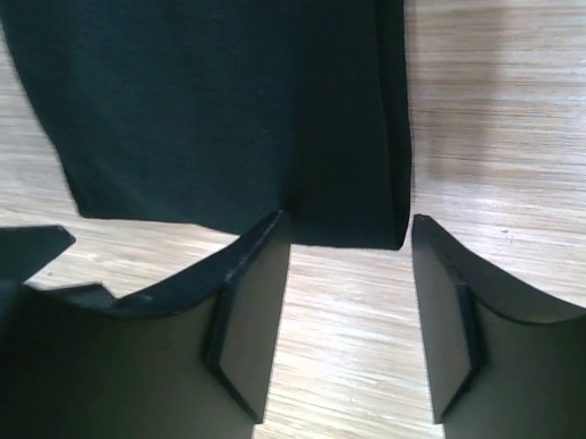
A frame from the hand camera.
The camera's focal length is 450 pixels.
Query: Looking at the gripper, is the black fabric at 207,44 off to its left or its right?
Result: Left, as far as I can tell.
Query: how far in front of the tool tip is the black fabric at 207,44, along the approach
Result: Roughly 58 mm ahead of the tips.
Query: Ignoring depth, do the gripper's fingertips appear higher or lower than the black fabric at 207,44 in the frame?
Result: In the frame, the gripper's fingertips appear lower than the black fabric at 207,44.
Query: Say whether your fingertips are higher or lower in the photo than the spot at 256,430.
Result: In the photo, the fingertips appear higher than the spot at 256,430.
